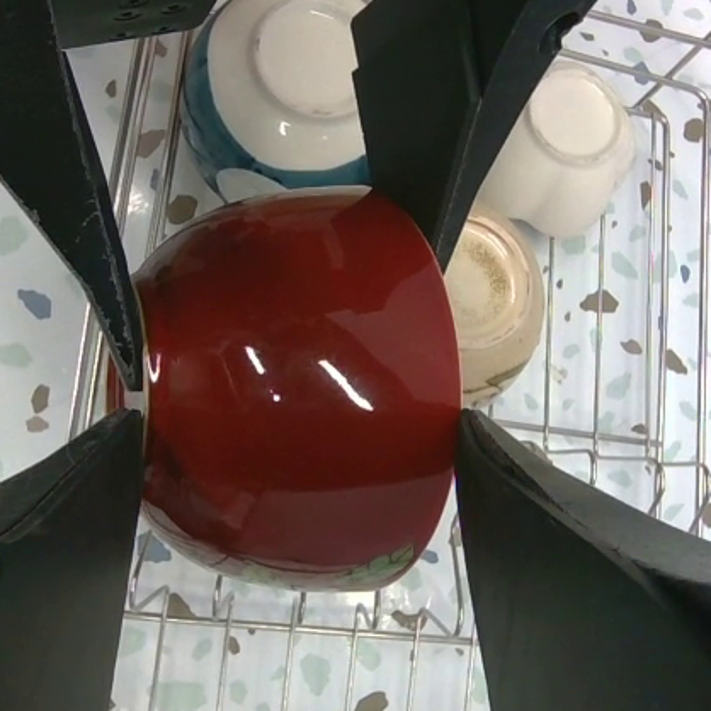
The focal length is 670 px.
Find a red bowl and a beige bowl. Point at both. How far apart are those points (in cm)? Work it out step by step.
Red bowl: at (300, 363), depth ≈ 13.9 cm
Beige bowl: at (492, 273), depth ≈ 28.3 cm
Gap across the image ≈ 8.8 cm
Depth gap = 28.3 - 13.9 = 14.4 cm
Distance = sqrt(gap across the image^2 + depth gap^2) = sqrt(8.8^2 + 14.4^2) = 16.9 cm
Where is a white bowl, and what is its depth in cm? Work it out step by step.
Location: (568, 150)
Opposite edges: (528, 222), (606, 86)
Apparent size = sqrt((606 - 528)^2 + (222 - 86)^2) = 157 px
Real size ≈ 7.7 cm
Depth = focal length * real size / apparent size = 670 * 7.7 / 157 = 32.9 cm
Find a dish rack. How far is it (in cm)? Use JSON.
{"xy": [662, 392], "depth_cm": 39.2}
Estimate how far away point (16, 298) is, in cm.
33.3
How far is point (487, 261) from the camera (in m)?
0.284
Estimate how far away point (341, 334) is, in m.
0.141
